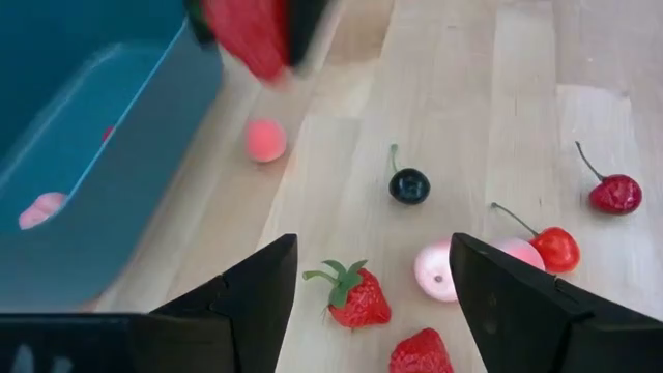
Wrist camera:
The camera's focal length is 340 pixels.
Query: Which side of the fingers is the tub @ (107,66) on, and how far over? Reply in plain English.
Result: Approximately 9.2 in left.
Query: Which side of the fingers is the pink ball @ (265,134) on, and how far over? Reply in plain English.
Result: Approximately 2.4 in left.
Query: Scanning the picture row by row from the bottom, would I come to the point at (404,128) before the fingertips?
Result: No.
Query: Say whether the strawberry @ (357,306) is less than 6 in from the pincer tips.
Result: yes
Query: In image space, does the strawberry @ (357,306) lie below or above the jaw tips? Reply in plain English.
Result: In the photo, the strawberry @ (357,306) is below the jaw tips.
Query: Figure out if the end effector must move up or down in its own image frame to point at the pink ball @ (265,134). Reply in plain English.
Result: The answer is up.
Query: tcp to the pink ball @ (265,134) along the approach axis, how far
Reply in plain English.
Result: 5.6 in along the approach axis.
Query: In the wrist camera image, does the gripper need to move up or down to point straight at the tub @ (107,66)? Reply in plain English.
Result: Needs to go up.
